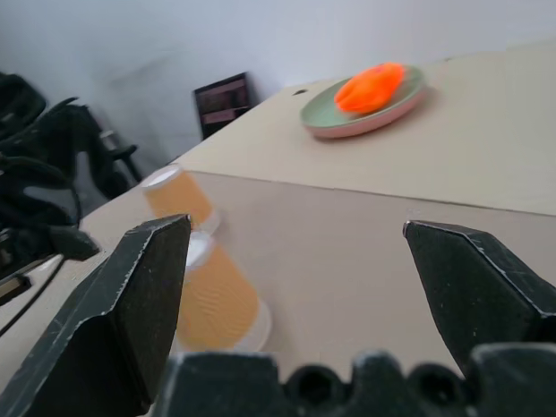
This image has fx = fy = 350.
What is the direct line distance between the point at (444, 98) and the point at (230, 306), in mm? No need to be exact.
Approx. 428mm
Depth comparison between the point at (230, 306) and the point at (112, 396): which is farther?
The point at (230, 306)
Give me the depth of the point at (5, 259). Use mm. No need to be exact.
Approx. 270mm
